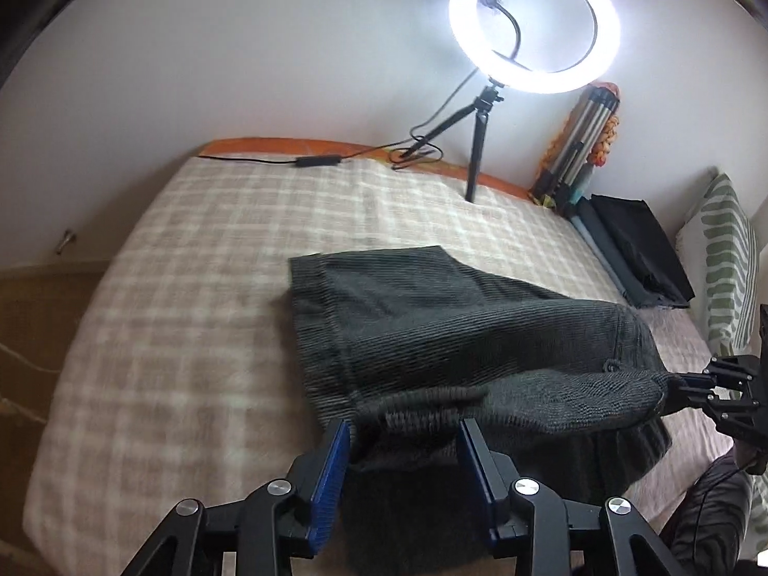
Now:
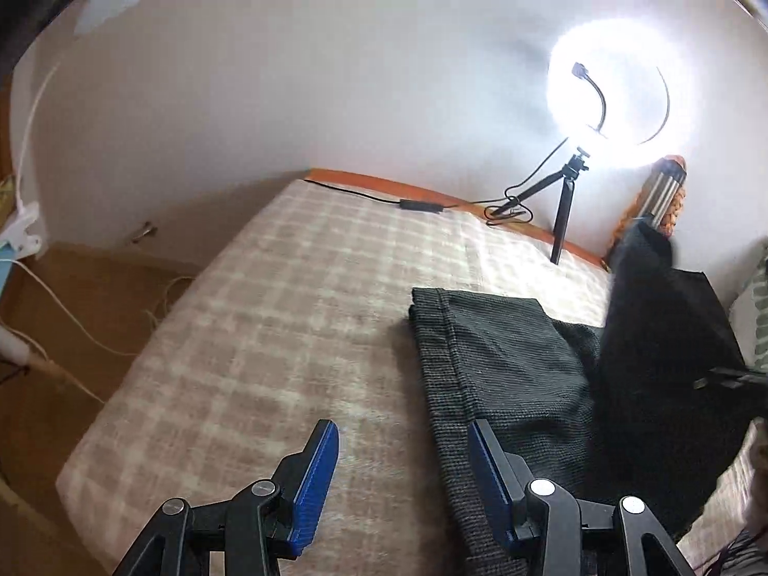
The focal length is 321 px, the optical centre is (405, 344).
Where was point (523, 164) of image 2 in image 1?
[430, 101]
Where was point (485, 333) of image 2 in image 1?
[371, 294]
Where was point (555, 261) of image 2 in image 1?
[470, 198]
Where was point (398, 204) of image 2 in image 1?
[293, 163]
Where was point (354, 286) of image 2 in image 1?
[238, 265]
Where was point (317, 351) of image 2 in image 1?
[201, 344]
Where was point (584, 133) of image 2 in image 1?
[495, 63]
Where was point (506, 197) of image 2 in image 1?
[413, 138]
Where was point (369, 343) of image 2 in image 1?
[253, 326]
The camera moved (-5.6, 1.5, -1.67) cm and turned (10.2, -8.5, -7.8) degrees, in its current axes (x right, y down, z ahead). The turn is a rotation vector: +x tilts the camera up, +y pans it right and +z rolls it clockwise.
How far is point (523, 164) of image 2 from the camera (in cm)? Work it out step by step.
Same point in image 1: (430, 101)
Lens distortion: too large to triangulate
Depth by eye ≈ 50.7 cm
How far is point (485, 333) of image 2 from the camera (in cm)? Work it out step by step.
Same point in image 1: (371, 294)
Lens distortion: small
With the camera's turn undone = (371, 294) rotated by (-10.2, 8.5, 7.8) degrees = (422, 351)
Shift in x = 422 - 485 = -63 px
Pixels from centre = 422 - 405 = 17 px
Depth = (focal length · move right - pixels from centre · move ahead) / shift = (321 · (-5.6) - 17 · (-1.67)) / (-63) = (-1797.6 - (-28.39)) / (-63) = -1769.21 / (-63) = 28.1 cm
